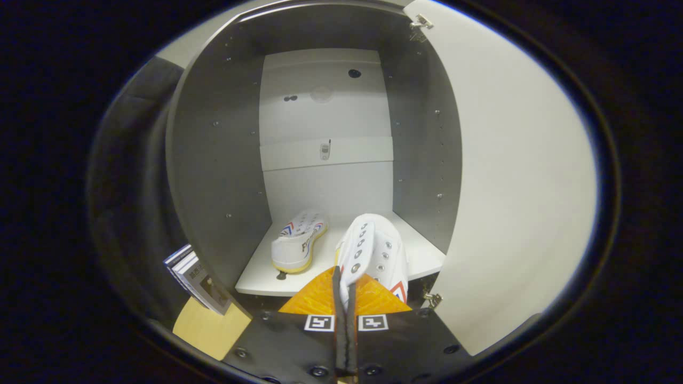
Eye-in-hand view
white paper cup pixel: White paper cup not visible
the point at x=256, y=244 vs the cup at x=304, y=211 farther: No cup in view
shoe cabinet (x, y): x=213, y=160
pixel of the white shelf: x=255, y=277
